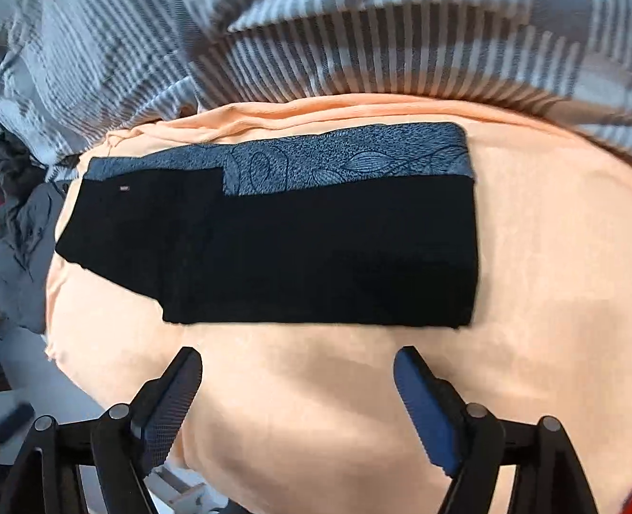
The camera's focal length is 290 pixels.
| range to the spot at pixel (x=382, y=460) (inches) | 8 |
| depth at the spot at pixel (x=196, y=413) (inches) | 11 |
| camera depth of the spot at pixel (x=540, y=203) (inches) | 8 |
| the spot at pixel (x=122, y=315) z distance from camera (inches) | 13 |
